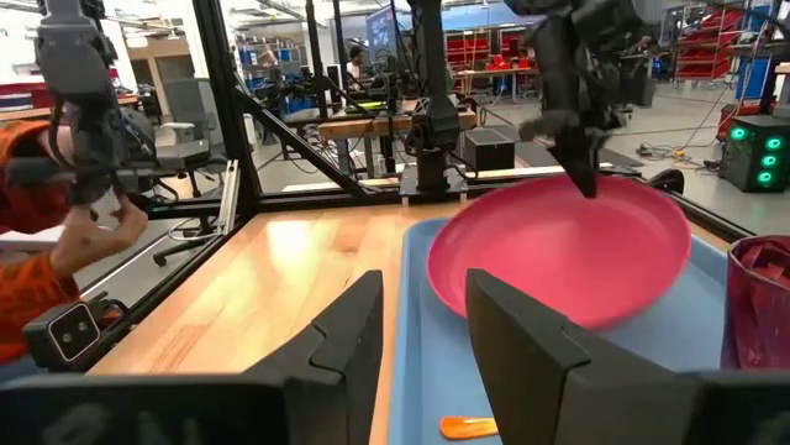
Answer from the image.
Q1. Along the tool's pointing axis, how far past the tip is the dark red cup?
A1. 10.7 cm

Q2. So is the dark red cup left of the fingers, or right of them?
A2. right

